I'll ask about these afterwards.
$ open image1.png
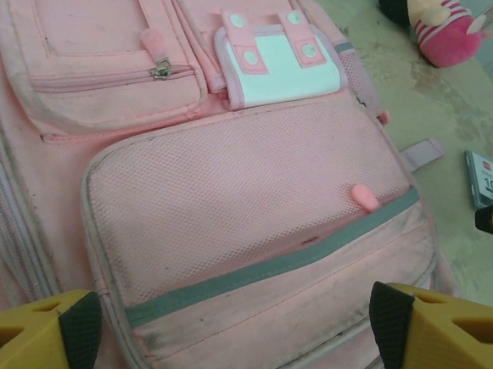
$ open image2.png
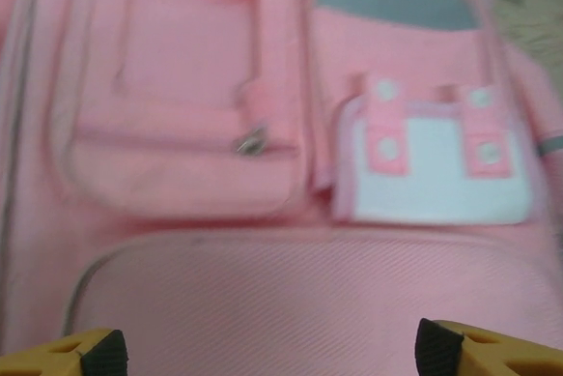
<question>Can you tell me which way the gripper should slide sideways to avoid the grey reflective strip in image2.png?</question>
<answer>left</answer>
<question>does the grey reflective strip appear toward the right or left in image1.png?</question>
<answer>left</answer>
